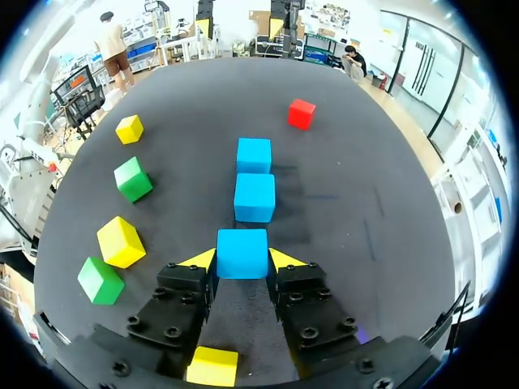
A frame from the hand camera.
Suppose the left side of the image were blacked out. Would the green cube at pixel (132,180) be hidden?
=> yes
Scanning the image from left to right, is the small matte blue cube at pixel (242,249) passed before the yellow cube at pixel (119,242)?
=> no
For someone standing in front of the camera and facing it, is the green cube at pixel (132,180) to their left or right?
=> right
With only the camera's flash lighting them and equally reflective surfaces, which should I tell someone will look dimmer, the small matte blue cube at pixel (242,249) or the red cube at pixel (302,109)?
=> the red cube
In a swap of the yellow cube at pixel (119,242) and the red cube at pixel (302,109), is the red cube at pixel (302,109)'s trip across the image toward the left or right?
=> left
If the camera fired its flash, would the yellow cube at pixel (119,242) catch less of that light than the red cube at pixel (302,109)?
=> no
